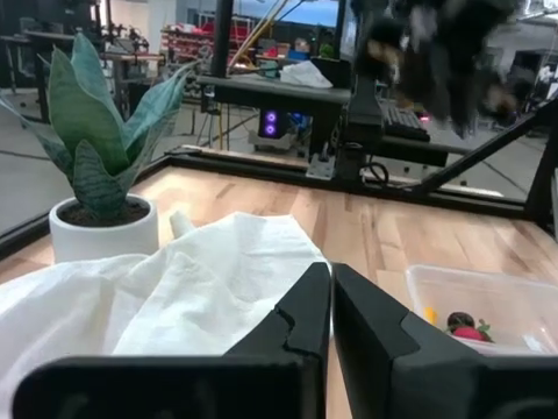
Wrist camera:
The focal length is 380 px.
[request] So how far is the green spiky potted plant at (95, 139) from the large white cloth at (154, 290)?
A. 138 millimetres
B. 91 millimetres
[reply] A.
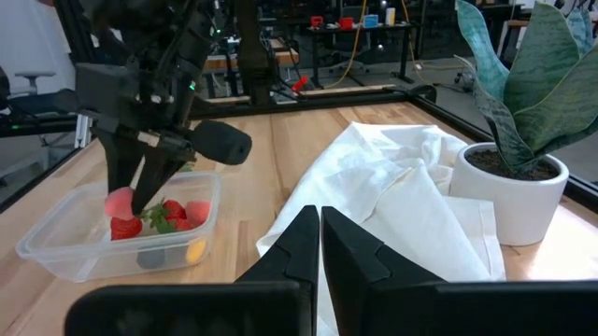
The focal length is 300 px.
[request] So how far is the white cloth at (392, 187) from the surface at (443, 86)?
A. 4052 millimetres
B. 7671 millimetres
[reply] A.
